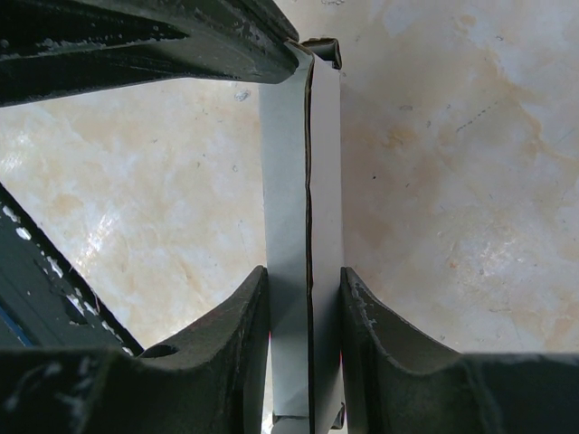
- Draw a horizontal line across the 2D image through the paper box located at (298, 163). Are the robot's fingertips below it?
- yes
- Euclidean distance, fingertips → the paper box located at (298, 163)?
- 0.049 m
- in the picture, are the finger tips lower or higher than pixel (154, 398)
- higher
